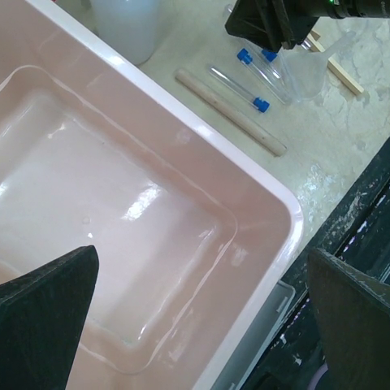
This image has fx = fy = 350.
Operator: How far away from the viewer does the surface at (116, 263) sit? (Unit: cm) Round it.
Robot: Roughly 36 centimetres.
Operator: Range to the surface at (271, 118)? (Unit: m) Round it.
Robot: It's 0.42 metres away.
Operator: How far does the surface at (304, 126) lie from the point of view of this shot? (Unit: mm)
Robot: Somewhere near 425 millimetres.
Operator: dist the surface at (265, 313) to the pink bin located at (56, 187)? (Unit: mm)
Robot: The distance is about 238 millimetres.
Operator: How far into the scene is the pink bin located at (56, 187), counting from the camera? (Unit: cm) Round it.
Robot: The pink bin located at (56, 187) sits about 36 centimetres away.
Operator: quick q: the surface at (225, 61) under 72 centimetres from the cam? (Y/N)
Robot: Y.
